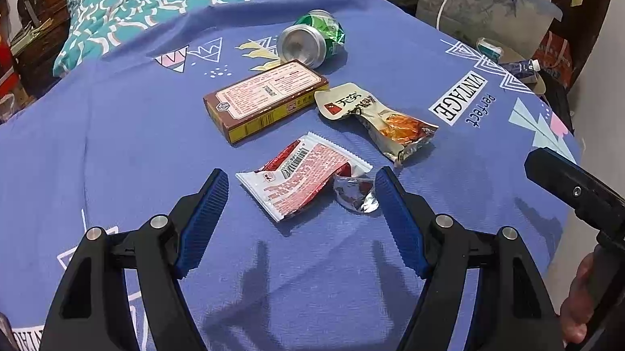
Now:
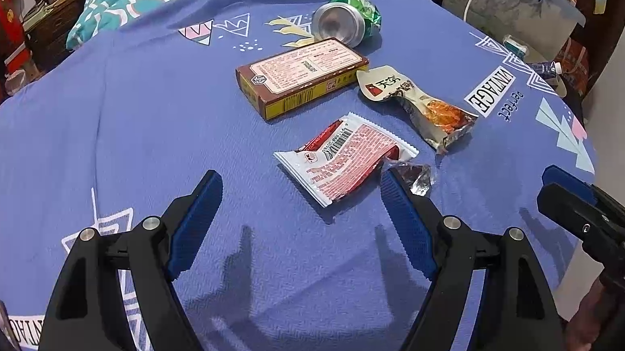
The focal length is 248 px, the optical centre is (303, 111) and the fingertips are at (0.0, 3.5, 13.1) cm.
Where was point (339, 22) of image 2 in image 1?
[301, 44]
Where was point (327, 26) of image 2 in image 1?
[291, 48]
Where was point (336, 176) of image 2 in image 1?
[292, 193]
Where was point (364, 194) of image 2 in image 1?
[319, 209]
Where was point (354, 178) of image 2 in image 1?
[306, 194]
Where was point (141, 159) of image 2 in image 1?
[124, 181]
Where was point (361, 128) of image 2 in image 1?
[316, 147]
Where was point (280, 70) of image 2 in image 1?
[243, 96]
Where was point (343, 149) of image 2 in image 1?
[299, 168]
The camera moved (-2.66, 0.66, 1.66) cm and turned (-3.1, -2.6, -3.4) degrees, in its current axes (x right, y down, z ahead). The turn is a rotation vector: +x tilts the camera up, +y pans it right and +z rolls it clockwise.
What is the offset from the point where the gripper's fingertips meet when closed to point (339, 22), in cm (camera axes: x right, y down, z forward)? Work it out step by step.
Same point in image 1: (301, 44)
Lens distortion: too large to triangulate
Depth ≈ 28.1 cm
Right of the camera ≈ 4.3 cm
Down from the camera ≈ -10.7 cm
From the fingertips = (right, down, depth) - fingertips = (4.3, -10.7, 28.1) - (0.0, 3.5, 13.1) = (4.3, -14.2, 15.0) cm
Between the fingers? no
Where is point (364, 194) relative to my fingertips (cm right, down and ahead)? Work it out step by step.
Same point in image 1: (319, 209)
Lens distortion: too large to triangulate
Depth ≈ 16.9 cm
Right of the camera ≈ 4.5 cm
Down from the camera ≈ 6.0 cm
From the fingertips = (right, down, depth) - fingertips = (4.5, 6.0, 16.9) - (0.0, 3.5, 13.1) = (4.5, 2.5, 3.8) cm
Between the fingers? no
